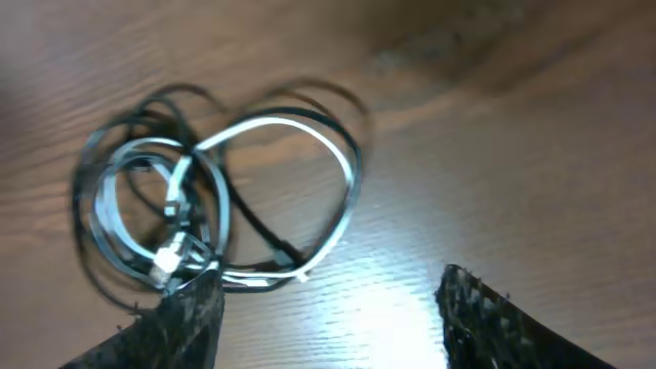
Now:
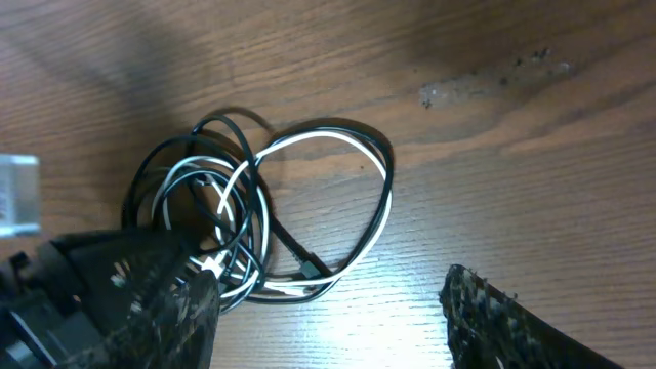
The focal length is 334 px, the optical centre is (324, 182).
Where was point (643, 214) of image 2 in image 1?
[613, 164]
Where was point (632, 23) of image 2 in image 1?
out of view
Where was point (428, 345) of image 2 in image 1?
[409, 325]
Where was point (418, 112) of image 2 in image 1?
[373, 80]
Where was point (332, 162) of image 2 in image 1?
[289, 144]
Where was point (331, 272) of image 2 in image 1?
[304, 259]
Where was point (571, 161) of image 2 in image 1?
[536, 116]
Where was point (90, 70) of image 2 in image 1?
[20, 71]
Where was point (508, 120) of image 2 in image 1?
[467, 78]
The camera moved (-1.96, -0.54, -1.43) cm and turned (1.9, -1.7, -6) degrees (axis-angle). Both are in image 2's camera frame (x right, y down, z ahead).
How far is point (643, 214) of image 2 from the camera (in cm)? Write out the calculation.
Match in image 1: (613, 164)
Lens distortion: small
With the camera's turn undone = (613, 164) rotated by (-1.9, 1.7, 6) degrees = (631, 206)
Shift in x = 631 − 643 = -12 px
Pixels from centre = 631 − 324 = 307 px
Depth = (focal length × move right − pixels from centre × move ahead) ÷ shift = (334 × (-1.96) − 307 × (-1.43)) ÷ (-12) = (-654.64 − (-439.01)) ÷ (-12) = -215.63 ÷ (-12) = 18.0 cm
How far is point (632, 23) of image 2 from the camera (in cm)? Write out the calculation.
Match in image 1: out of view, so can't triangulate
Estimated depth ≈ 17.6 cm
